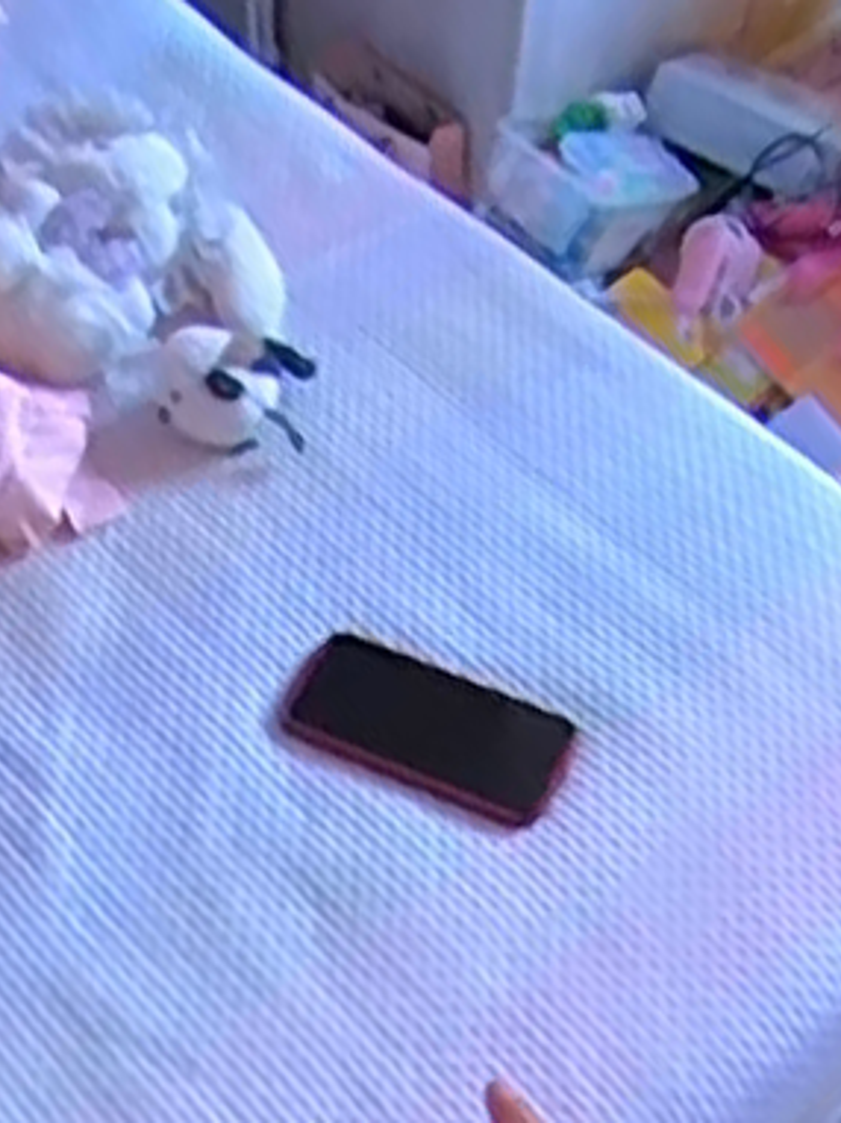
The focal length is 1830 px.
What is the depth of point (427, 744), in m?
1.10
